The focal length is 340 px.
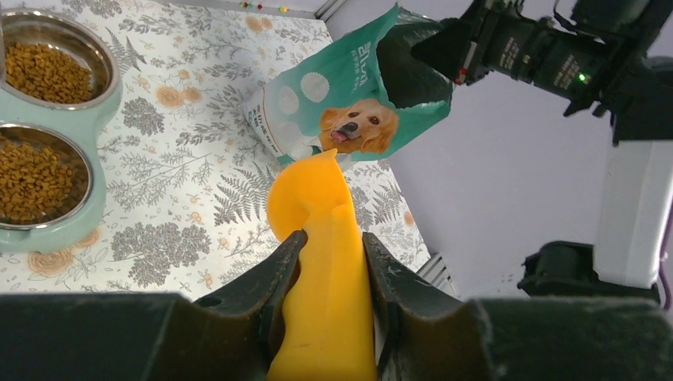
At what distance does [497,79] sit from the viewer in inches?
28.91

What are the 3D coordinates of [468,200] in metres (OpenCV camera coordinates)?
(0.330, 0.016, 0.861)

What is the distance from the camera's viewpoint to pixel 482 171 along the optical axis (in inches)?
32.13

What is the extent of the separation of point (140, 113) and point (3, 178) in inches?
7.63

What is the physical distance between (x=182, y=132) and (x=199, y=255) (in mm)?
203

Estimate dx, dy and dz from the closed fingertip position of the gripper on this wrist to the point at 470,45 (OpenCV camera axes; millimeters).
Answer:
(147, -181, 222)

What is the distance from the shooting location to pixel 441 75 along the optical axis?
423 mm

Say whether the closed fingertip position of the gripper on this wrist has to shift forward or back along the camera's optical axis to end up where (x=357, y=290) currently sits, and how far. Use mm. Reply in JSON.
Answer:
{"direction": "back", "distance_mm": 50}

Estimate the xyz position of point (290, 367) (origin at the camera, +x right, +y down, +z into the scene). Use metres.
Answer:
(-0.010, 0.038, 0.074)

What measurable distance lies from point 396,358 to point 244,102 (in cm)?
65.1

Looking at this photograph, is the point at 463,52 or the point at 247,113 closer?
the point at 463,52

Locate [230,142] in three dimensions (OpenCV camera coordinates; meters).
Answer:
(-0.193, -0.092, 0.610)

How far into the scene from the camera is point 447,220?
0.92m

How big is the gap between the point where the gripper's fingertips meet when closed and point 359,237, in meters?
0.02

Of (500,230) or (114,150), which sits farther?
(500,230)

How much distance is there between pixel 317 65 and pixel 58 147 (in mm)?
329

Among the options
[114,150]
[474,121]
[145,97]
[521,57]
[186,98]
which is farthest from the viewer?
[474,121]

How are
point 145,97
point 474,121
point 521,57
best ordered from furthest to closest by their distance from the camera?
1. point 474,121
2. point 145,97
3. point 521,57

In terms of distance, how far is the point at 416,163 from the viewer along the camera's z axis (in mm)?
917

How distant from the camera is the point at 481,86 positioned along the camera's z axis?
2.484 ft

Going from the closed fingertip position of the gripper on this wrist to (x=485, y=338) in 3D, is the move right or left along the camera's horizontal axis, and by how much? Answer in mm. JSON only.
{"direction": "right", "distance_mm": 17}

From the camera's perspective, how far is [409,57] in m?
0.43

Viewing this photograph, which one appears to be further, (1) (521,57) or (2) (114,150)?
(2) (114,150)

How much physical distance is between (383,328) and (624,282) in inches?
17.86

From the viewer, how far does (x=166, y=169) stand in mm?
518

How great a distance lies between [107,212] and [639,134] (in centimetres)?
61.1

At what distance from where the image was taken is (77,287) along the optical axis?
0.40m
